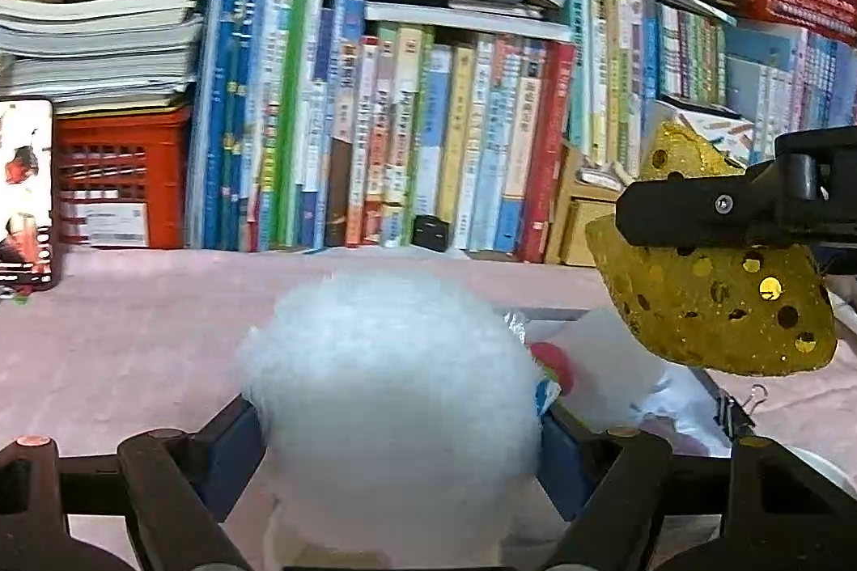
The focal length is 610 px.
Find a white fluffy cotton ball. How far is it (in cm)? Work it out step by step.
Location: (395, 364)
Endpoints: (261, 416), (539, 424)
Size in pixels = √((539 - 261)² + (424 - 416)²) = 278 px
Actual size ≈ 6.2 cm
Depth = focal length × actual size / size in pixels = 610 × 6.2 / 278 = 13.6 cm
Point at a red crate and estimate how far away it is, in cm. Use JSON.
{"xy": [120, 178], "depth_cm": 49.6}
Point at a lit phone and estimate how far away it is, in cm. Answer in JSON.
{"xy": [16, 194], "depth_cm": 43.0}
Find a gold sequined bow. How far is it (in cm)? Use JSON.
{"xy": [727, 315], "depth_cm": 15.8}
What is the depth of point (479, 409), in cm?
12.7
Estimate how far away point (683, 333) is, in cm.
17.0
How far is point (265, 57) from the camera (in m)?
0.500
